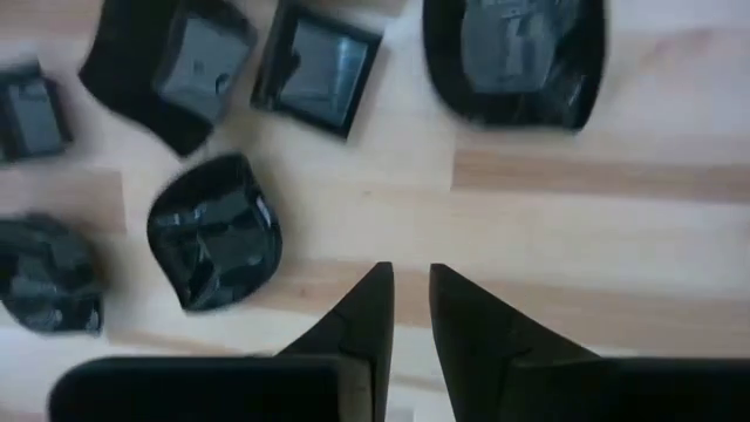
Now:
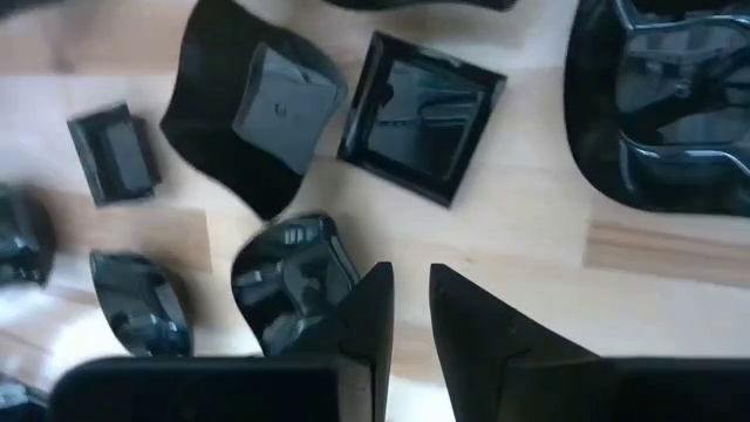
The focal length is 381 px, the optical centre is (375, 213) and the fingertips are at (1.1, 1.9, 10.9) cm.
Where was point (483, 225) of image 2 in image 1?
[374, 161]
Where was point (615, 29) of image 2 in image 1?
out of view
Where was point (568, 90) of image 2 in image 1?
[425, 40]
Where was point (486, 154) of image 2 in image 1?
[372, 101]
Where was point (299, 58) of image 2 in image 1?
[216, 18]
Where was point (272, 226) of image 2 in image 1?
[191, 169]
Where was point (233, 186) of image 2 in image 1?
[153, 129]
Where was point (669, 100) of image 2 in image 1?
[499, 50]
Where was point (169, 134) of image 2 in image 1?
[88, 82]
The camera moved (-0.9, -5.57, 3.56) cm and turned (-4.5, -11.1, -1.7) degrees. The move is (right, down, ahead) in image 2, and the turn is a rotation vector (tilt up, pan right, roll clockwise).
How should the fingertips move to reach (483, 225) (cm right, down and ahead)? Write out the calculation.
Same point in image 1: (374, 161)
Lens distortion: small
With the camera's turn undone = (374, 161) rotated by (4.5, 11.1, 1.7) degrees = (451, 130)
Shift in y = 130 - 225 = -95 px
Pixels from centre = 130 - 213 = -83 px
Depth = (focal length · move down - pixels from centre · move ahead) / shift = (381 · (-5.57) - (-83) · 3.56) / (-95) = (-2122.17 - (-295.48)) / (-95) = -1826.69 / (-95) = 19.2 cm
Right of the camera = (x - centre x) · depth / focal length = (483 - 375) · 19.2 / 381 = 5.4 cm
Down from the camera = (y - centre y) · depth / focal length = (225 - 213) · 19.2 / 381 = 0.6 cm
Offset = (right, down, depth) - fingertips = (5.4, 0.6, 19.2) - (1.1, 1.9, 10.9) = (4.3, -1.3, 8.3) cm
Between the fingers? no
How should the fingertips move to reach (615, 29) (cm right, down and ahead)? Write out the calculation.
Same point in image 1: out of view, so can't triangulate
Depth by eye ≈ 13.9 cm
Right of the camera ≈ 8.9 cm
Down from the camera ≈ -6.8 cm
Offset = (right, down, depth) - fingertips = (8.9, -6.8, 13.9) - (1.1, 1.9, 10.9) = (7.8, -8.7, 3.0) cm
Between the fingers? no
